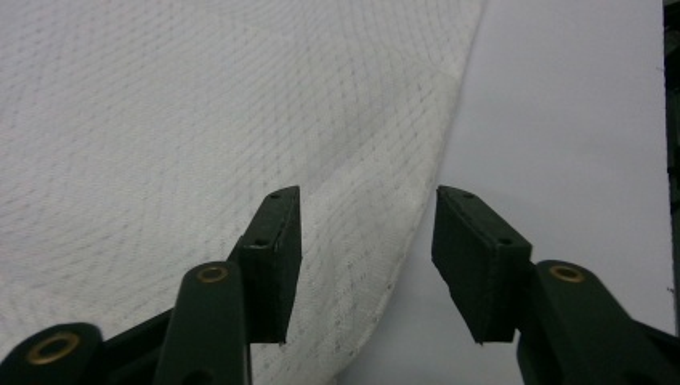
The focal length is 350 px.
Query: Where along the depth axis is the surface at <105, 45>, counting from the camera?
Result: about 16.9 cm
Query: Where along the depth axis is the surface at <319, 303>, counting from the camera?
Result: about 12.5 cm
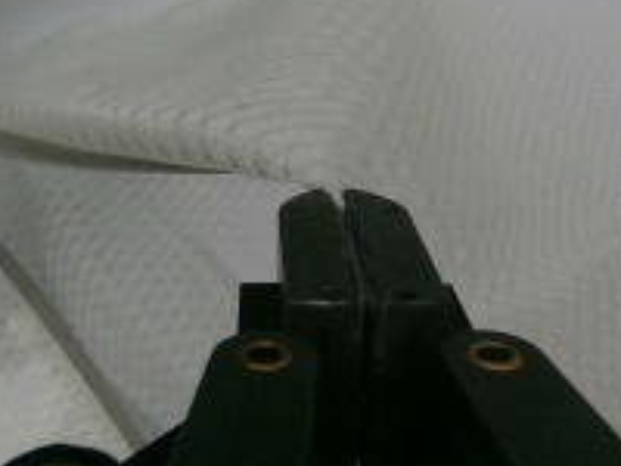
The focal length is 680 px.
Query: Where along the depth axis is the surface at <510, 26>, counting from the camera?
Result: about 32.8 cm
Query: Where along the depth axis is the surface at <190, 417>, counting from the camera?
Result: about 6.3 cm
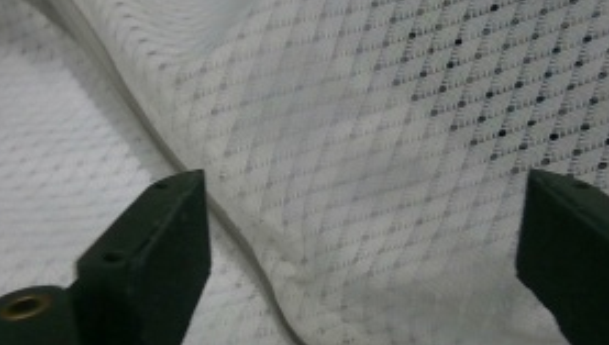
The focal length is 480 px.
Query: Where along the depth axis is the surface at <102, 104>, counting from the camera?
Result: about 18.5 cm
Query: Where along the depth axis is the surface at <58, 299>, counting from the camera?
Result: about 6.6 cm
